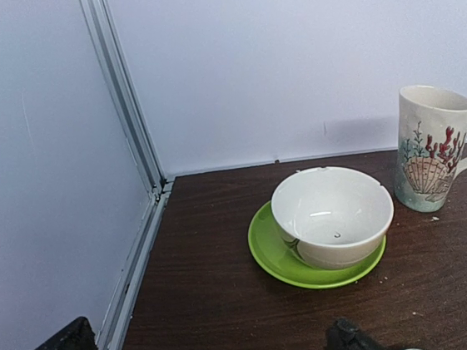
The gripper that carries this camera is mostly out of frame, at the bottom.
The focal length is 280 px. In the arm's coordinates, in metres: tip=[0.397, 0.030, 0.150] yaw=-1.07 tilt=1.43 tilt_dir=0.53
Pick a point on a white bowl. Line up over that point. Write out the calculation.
White bowl: at (332, 211)
Where the gripper would land: below the picture
Error right in the picture ≈ 0.115 m
Error up in the picture ≈ 0.182 m
Picture right, in the arm's axes = (cos(yaw), sin(yaw)) = (cos(-1.07), sin(-1.07)) = (0.480, -0.877)
Picture up, in the arm's axes = (-sin(yaw), cos(yaw)) = (0.877, 0.480)
Move = error right · picture right + error up · picture up = 0.115 · (0.480, -0.877) + 0.182 · (0.877, 0.480) = (0.215, -0.013) m
Target = tip + move = (0.397, 0.030) + (0.215, -0.013) = (0.612, 0.017) m
Distance to move = √(0.215² + (-0.013)²) = 0.215 m
Lined up before the move (within 0.02 m)? 0.215 ≥ 0.02, so no
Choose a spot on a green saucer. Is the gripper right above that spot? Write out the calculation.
Green saucer: at (271, 254)
Where the gripper would land: below the picture
Error right in the picture ≈ 0.038 m
Error up in the picture ≈ 0.153 m
Picture right, in the arm's axes = (cos(yaw), sin(yaw)) = (cos(-1.07), sin(-1.07)) = (0.480, -0.877)
Picture up, in the arm's axes = (-sin(yaw), cos(yaw)) = (0.877, 0.480)
Move = error right · picture right + error up · picture up = 0.038 · (0.480, -0.877) + 0.153 · (0.877, 0.480) = (0.152, 0.040) m
Target = tip + move = (0.397, 0.030) + (0.152, 0.040) = (0.549, 0.070) m
Distance to move = √(0.152² + 0.040²) = 0.157 m
Lined up (within 0.02 m)? 0.157 ≥ 0.02, so no
